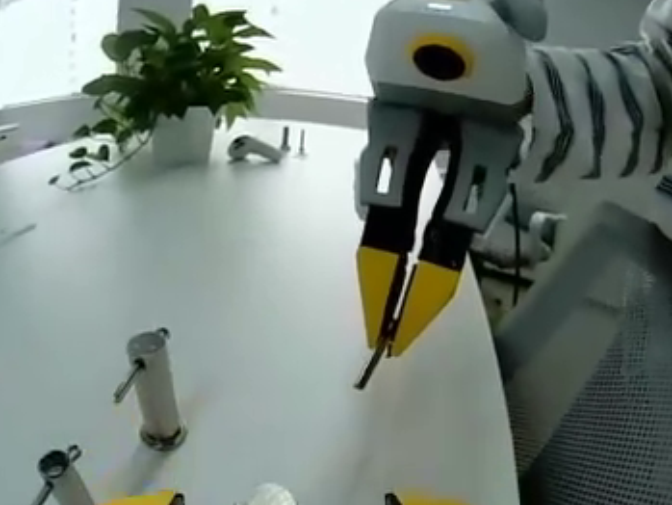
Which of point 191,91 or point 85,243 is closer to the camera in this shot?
point 85,243

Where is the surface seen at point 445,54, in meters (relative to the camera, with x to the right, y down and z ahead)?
(0.048, -0.084, 0.155)

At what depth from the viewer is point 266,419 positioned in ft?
0.719

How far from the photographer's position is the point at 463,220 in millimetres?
184

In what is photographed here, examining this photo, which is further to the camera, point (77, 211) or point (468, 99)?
point (77, 211)

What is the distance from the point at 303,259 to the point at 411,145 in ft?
0.818

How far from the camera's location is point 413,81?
17.8 centimetres

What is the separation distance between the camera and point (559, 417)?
0.848 ft

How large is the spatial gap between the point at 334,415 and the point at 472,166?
16.0 cm

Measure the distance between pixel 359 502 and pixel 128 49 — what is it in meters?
0.872

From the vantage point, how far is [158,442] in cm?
18.3

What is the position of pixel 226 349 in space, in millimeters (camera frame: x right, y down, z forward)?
(-77, 68, 273)

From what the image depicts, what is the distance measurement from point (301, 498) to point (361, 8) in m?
2.522

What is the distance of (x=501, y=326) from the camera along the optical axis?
350 mm

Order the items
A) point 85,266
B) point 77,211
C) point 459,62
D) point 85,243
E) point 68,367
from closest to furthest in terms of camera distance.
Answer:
1. point 459,62
2. point 68,367
3. point 85,266
4. point 85,243
5. point 77,211

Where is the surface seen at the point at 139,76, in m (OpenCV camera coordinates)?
(-0.380, -0.378, 0.711)

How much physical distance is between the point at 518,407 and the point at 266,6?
2.572 metres

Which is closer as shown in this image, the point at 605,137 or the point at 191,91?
the point at 605,137

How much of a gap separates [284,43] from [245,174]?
1.874m

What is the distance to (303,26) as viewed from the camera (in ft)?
7.246

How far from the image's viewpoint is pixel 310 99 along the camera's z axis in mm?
2317

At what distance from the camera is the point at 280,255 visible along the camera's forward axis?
43.1 centimetres

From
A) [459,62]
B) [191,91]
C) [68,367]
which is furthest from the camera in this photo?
[191,91]
